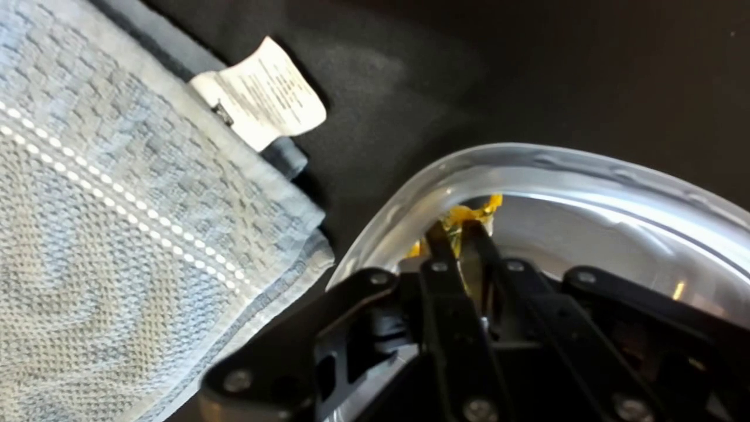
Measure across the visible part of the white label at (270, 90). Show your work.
Physical size: about 3.0 cm
Edges: (233, 119), (298, 70)
Apparent size = sqrt((298 - 233)^2 + (119 - 70)^2) = 81 px
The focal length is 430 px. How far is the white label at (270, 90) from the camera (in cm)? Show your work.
Distance = focal length * physical size / apparent size = 430 * 3.0 / 81 = 15.9 cm
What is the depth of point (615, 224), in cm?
17.4
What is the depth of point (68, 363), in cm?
21.6
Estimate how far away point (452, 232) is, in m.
0.160
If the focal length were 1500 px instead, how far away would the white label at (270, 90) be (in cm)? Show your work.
Distance = focal length * physical size / apparent size = 1500 * 3.0 / 81 = 55.6 cm
